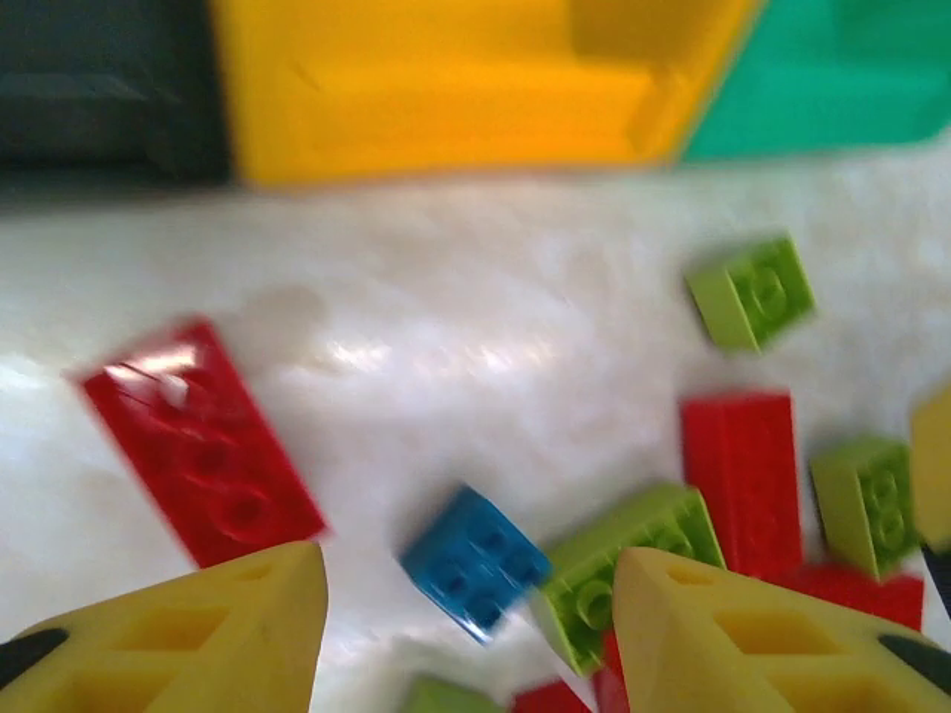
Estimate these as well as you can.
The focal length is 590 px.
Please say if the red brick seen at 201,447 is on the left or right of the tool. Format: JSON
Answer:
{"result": "left"}
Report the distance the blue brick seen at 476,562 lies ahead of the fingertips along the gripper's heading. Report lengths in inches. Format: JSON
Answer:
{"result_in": 2.3}
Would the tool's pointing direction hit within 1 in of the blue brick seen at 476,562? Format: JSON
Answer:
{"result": false}
